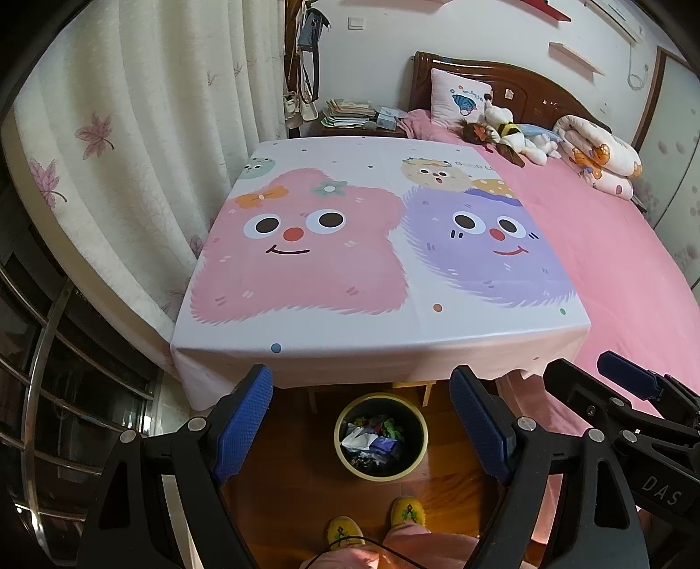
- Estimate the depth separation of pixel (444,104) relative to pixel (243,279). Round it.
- Approx. 30 inches.
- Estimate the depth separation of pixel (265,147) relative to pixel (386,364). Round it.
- Approx. 12 inches.
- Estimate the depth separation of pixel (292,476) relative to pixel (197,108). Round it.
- Approx. 13 inches.
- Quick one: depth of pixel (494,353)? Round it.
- Approx. 14 inches.
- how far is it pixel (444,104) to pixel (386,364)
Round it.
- Approx. 56 inches.
